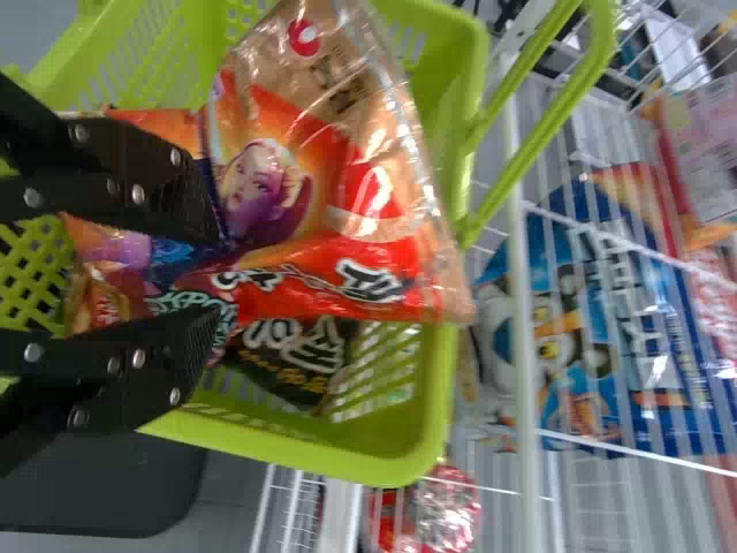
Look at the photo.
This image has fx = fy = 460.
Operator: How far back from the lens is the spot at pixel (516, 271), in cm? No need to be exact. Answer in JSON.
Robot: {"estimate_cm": 30}
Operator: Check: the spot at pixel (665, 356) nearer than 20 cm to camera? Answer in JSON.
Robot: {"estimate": false}
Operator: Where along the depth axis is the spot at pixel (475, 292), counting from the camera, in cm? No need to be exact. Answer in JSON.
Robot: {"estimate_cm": 53}
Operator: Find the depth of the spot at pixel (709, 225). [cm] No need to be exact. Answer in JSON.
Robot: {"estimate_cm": 37}
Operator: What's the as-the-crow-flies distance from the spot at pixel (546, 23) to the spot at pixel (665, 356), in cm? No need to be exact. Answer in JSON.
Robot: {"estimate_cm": 32}
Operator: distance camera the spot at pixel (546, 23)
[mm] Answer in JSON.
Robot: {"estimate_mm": 172}
